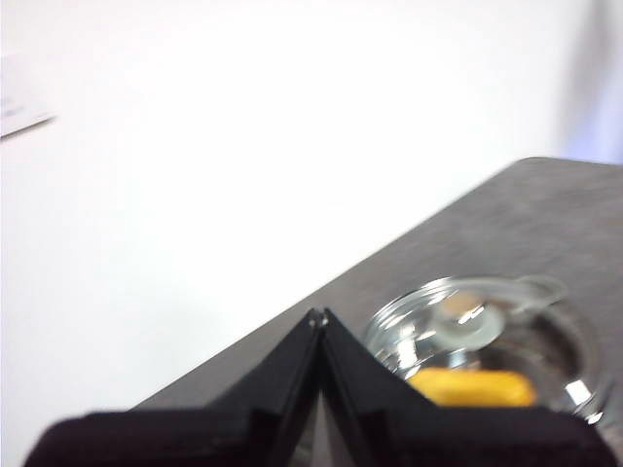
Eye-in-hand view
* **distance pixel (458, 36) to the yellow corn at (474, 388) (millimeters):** 744
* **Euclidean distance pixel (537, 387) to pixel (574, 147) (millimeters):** 1008
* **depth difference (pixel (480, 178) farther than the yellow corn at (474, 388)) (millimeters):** 615
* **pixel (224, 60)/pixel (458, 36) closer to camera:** pixel (224, 60)
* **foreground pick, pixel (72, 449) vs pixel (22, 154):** pixel (72, 449)
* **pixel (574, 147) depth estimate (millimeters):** 1277
